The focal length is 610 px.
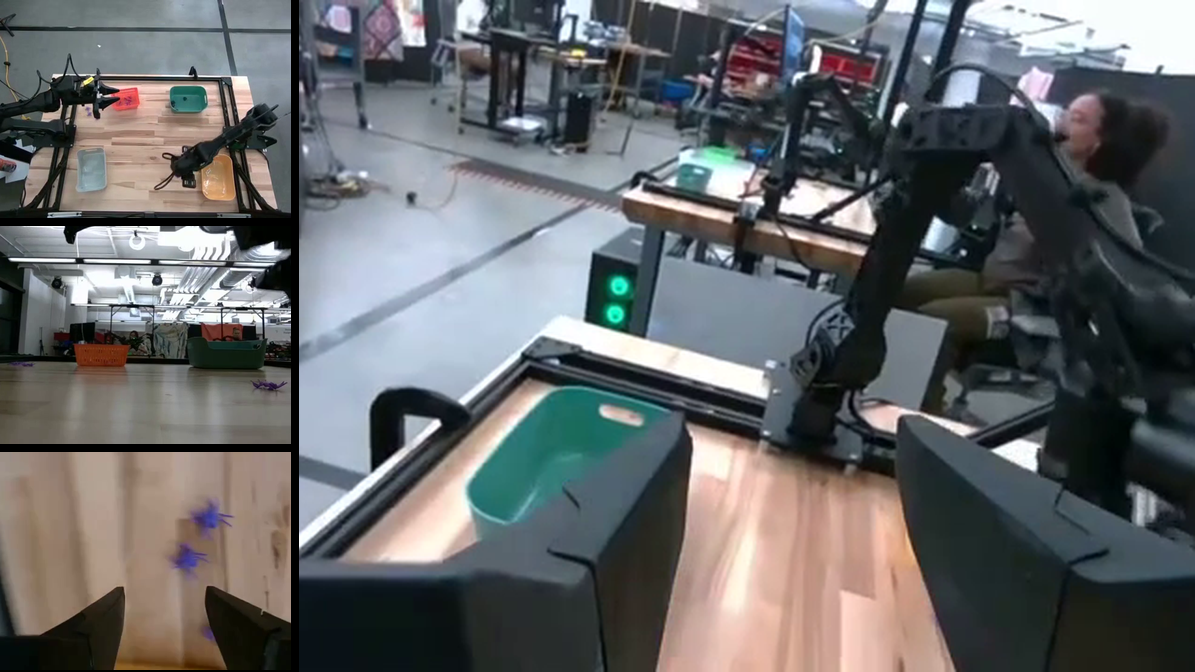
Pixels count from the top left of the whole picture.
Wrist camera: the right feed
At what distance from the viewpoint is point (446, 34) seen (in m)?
5.664

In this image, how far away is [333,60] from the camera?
17.270 feet

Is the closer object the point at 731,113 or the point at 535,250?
the point at 731,113

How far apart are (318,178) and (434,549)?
4.043m

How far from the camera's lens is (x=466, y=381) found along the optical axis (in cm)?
226.1

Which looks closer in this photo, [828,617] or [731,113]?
[828,617]

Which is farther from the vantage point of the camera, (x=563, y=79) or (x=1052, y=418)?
(x=563, y=79)

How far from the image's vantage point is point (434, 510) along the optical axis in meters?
0.540

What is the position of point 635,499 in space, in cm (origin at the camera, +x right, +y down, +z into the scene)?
(-1.3, 1.9, 7.1)

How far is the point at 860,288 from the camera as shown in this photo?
66.8 cm

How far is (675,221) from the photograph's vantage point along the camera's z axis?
1.747m

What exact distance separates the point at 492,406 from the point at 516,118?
5658 millimetres

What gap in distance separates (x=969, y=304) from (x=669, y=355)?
128.2cm

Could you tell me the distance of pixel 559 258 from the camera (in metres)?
3.545

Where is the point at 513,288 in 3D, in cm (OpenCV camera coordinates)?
(-119.5, -24.2, 307.6)

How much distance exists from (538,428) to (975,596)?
56.2 cm

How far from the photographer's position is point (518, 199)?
14.457ft

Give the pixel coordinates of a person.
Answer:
(1097,152)
